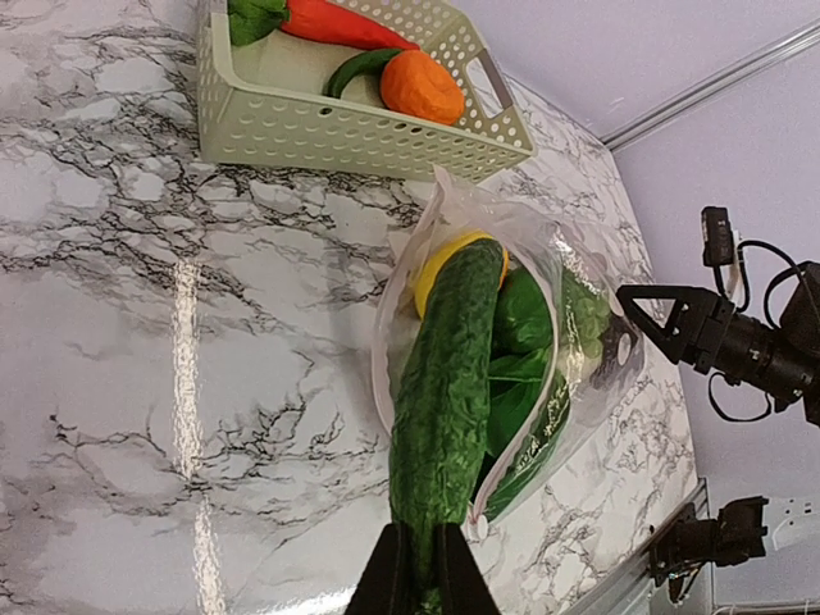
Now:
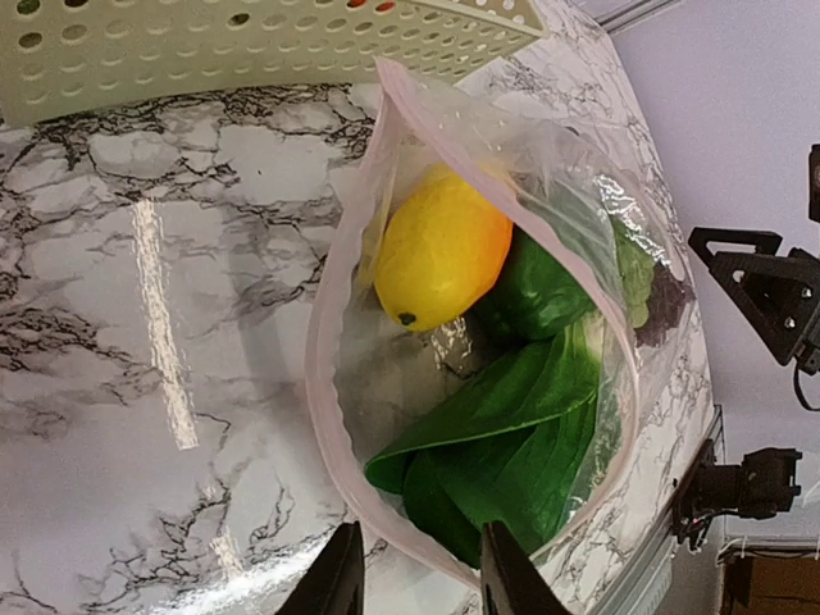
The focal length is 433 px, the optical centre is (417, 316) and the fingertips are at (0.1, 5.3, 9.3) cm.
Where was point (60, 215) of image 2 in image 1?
[230, 220]
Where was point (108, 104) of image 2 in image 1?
[262, 164]
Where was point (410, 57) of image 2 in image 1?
[445, 165]
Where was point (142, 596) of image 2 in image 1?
[230, 460]
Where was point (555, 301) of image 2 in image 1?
[528, 325]
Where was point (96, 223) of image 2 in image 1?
[251, 230]
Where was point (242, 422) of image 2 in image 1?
[321, 364]
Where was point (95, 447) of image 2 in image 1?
[229, 354]
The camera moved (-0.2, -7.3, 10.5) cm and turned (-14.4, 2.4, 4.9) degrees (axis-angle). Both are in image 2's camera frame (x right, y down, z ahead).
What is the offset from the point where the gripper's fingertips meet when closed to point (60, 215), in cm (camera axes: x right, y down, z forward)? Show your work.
Same point in image 1: (230, 220)
Lens distortion: too large to triangulate
Estimated depth ~ 12.2 cm
Right of the camera ~ -13.5 cm
Down from the camera ~ -3.8 cm
From the fingertips = (right, down, depth) - fingertips = (-13.5, -3.8, 12.2) - (0.1, 5.3, 9.3) = (-13.6, -9.1, 2.9) cm
Would the fingertips close on that exact spot? no
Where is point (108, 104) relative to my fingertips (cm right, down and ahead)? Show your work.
Same point in image 1: (262, 164)
Lens distortion: too large to triangulate
Estimated depth ~ 13.0 cm
Right of the camera ~ -12.6 cm
Down from the camera ~ -8.6 cm
From the fingertips = (right, down, depth) - fingertips = (-12.6, -8.6, 13.0) - (0.1, 5.3, 9.3) = (-12.7, -13.9, 3.7) cm
Would the fingertips close on that exact spot? no
